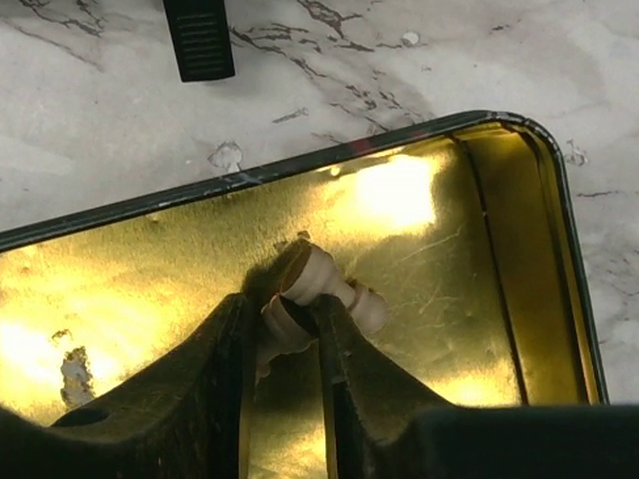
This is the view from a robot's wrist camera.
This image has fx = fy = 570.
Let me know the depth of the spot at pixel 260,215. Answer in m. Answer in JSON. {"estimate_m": 0.155}
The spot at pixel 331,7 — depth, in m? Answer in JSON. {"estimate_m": 0.154}
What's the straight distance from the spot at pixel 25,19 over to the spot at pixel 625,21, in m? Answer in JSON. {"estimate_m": 0.164}
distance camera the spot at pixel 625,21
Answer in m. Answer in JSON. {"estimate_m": 0.159}
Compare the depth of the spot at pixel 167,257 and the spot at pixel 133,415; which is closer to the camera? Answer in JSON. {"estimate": "spot at pixel 133,415"}
